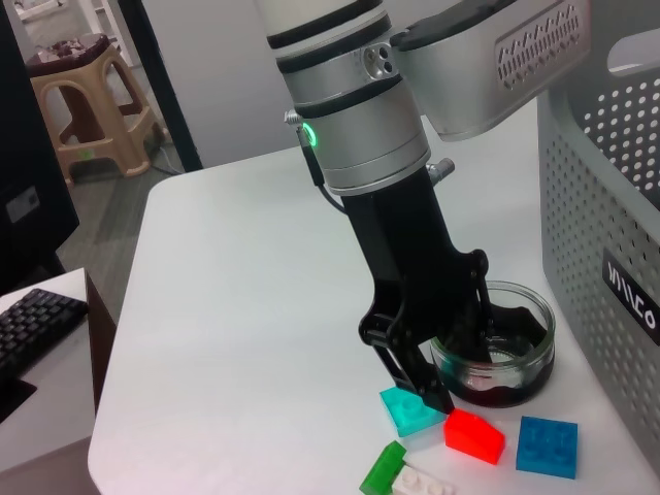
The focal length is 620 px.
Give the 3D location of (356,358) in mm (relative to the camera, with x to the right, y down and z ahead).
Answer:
(15, 77, 448)

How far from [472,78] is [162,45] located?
570mm

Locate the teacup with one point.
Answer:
(500, 356)

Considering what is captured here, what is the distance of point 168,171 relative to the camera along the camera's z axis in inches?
90.95

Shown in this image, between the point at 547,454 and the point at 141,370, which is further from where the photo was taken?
the point at 141,370

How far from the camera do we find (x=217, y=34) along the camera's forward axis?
0.74 meters

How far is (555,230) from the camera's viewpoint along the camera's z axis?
398 millimetres

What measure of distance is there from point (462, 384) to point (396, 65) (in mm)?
199

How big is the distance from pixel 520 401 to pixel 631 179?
0.21 meters

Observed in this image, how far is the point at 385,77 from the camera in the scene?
286 mm

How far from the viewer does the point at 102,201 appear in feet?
7.33

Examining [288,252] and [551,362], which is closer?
[551,362]

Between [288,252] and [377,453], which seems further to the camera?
[288,252]

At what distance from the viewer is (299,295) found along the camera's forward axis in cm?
51.7

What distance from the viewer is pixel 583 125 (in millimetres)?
441

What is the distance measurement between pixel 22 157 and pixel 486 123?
0.67m

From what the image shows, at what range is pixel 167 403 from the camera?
1.483 feet

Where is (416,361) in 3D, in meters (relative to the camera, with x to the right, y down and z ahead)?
(0.045, 0.062, 0.349)
